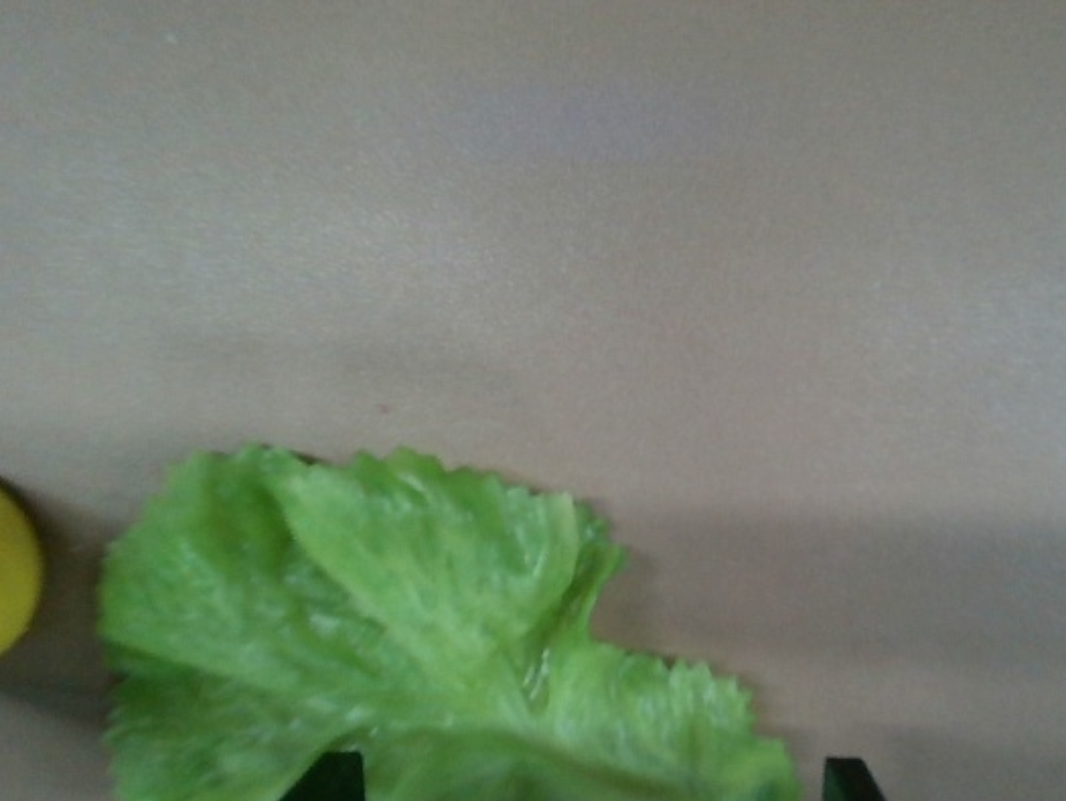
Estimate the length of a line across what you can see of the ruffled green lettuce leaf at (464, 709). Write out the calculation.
Physical size ~ 13.9 cm
Edge pixels: (112, 709), (750, 709)
Size in the image = 750 - 112 = 638 px
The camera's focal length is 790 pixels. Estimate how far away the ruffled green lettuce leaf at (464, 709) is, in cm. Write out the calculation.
Depth = focal length * physical size / size in the image = 790 * 13.9 / 638 = 17.2 cm
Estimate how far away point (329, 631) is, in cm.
15.9
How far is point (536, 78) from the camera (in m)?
0.163
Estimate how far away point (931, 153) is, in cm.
16.6
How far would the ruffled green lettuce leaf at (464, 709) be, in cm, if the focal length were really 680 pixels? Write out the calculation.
Depth = focal length * physical size / size in the image = 680 * 13.9 / 638 = 14.8 cm
